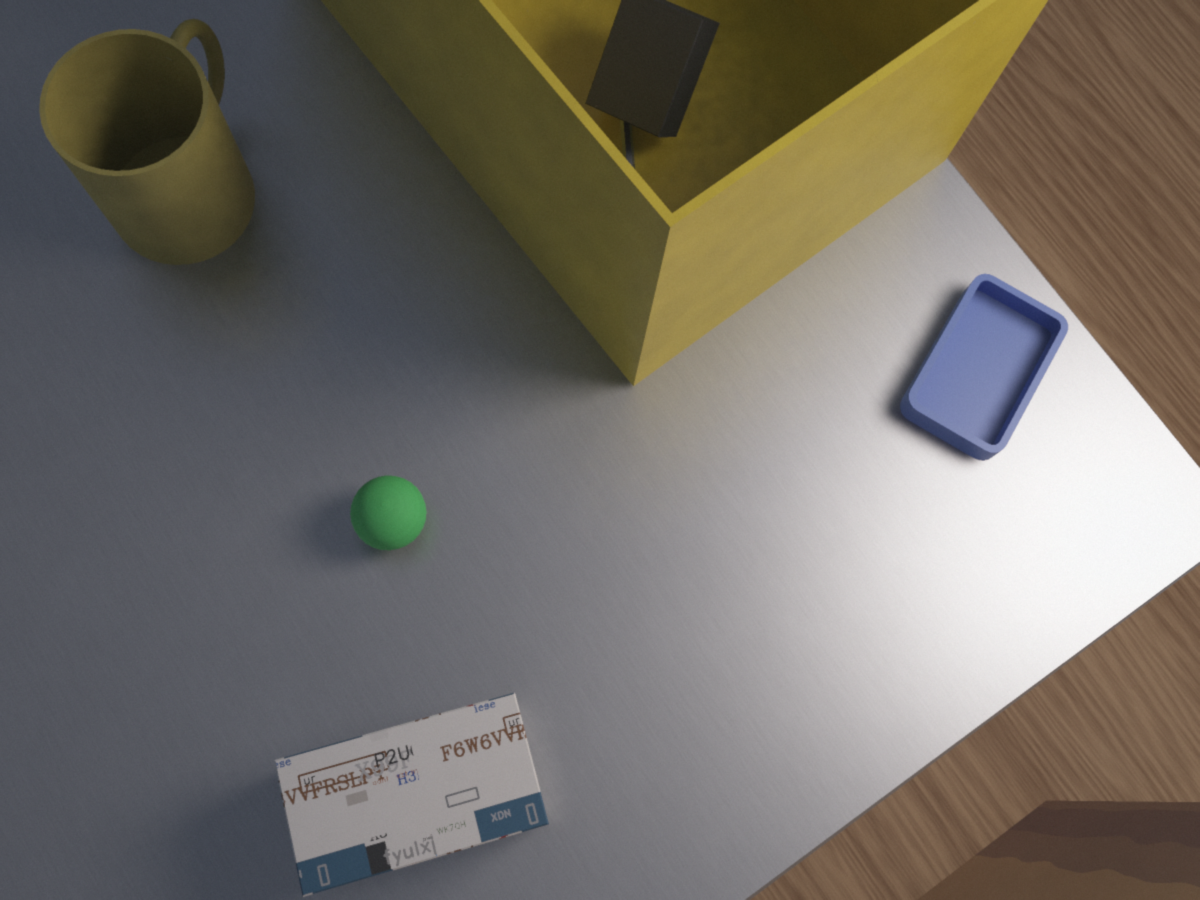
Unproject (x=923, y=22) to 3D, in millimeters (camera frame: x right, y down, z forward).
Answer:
(192, -254, 732)

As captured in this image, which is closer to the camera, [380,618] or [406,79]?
[380,618]

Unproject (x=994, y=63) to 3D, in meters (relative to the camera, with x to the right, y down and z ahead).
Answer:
(0.218, -0.213, 0.680)

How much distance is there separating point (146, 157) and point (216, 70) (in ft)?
0.25

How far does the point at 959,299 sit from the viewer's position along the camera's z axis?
77.6 cm

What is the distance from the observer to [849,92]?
1.855 ft

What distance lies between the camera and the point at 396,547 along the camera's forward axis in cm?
69.7

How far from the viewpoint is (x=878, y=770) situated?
0.70m

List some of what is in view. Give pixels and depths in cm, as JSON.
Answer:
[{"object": "ball", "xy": [388, 512], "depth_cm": 68.3}]

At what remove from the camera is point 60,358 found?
74.2 centimetres

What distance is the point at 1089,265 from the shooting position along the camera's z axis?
59.88 inches

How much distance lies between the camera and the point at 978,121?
1.57m

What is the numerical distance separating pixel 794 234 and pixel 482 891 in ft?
1.33

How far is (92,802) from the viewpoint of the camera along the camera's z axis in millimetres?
675

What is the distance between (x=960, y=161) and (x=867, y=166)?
0.94m

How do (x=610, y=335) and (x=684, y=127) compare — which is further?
(x=684, y=127)

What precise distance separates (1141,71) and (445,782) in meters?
1.42
